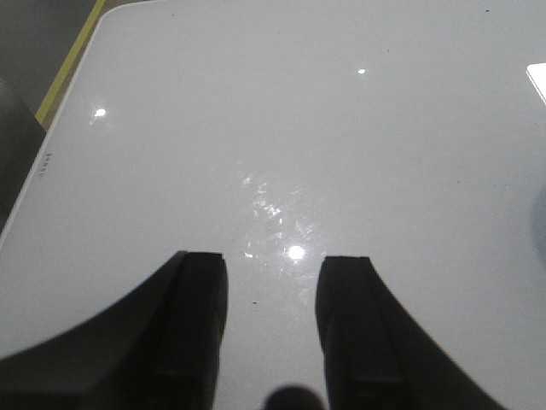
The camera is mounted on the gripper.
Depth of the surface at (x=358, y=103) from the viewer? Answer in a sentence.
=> In this image, the depth of the surface at (x=358, y=103) is roughly 0.519m.
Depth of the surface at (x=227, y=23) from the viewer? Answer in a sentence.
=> In this image, the depth of the surface at (x=227, y=23) is roughly 0.687m.
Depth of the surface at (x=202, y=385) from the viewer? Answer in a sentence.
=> In this image, the depth of the surface at (x=202, y=385) is roughly 0.077m.
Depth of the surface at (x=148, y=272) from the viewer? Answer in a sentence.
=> In this image, the depth of the surface at (x=148, y=272) is roughly 0.412m.
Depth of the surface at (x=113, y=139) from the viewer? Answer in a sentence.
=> In this image, the depth of the surface at (x=113, y=139) is roughly 0.547m.
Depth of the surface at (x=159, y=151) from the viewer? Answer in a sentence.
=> In this image, the depth of the surface at (x=159, y=151) is roughly 0.520m.
